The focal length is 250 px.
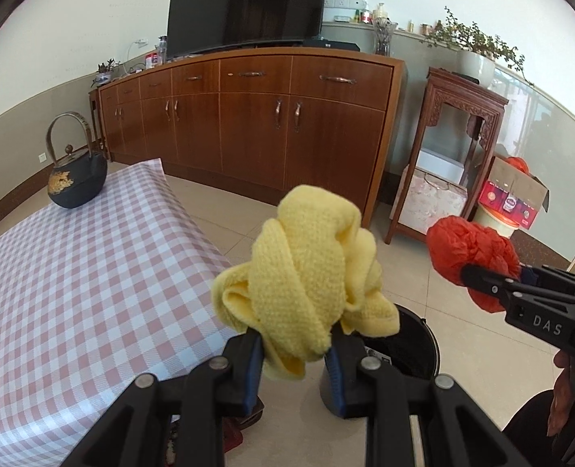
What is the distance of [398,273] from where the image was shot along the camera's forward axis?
90.0 centimetres

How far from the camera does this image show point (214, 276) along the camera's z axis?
0.810 ft

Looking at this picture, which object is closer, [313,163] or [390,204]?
[313,163]

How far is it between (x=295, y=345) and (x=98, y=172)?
0.48m

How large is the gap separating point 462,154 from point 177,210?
1282mm

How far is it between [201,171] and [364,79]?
100.6 cm

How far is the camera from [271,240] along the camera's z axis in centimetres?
9.3

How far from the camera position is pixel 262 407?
39.5 cm

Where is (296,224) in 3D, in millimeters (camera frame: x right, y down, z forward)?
(3, -3, 95)

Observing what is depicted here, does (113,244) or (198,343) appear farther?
(113,244)

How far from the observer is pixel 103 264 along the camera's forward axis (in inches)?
9.69

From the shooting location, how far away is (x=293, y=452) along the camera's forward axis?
403 millimetres

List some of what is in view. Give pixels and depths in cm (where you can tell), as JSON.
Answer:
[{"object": "bin", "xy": [414, 342], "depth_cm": 46.2}, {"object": "cardboard box", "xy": [515, 192]}, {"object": "long wooden sideboard", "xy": [259, 119], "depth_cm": 100.2}, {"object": "crumpled yellow cloth", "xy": [305, 276], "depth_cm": 8.9}, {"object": "checked cloth", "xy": [77, 281]}, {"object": "black kettle", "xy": [75, 176]}]

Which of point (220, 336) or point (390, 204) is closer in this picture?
point (220, 336)

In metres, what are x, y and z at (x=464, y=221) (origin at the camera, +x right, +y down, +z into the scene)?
(0.148, -0.013, 0.168)

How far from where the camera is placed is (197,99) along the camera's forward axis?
1087 millimetres

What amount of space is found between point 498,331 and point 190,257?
1.09 m

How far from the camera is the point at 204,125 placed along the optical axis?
1.16m
